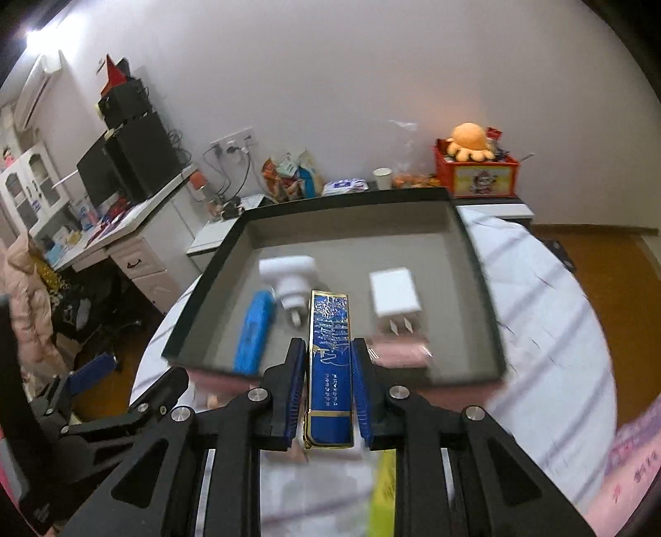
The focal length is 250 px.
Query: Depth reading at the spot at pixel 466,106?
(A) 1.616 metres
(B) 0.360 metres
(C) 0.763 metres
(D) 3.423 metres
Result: C
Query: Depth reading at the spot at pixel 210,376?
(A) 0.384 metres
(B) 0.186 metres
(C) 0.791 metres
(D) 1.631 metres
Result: B
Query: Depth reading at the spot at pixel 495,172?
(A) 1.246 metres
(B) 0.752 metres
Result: B
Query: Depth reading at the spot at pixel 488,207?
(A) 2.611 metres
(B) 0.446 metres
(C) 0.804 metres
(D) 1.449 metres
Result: C
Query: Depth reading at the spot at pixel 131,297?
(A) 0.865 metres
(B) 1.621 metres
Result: B
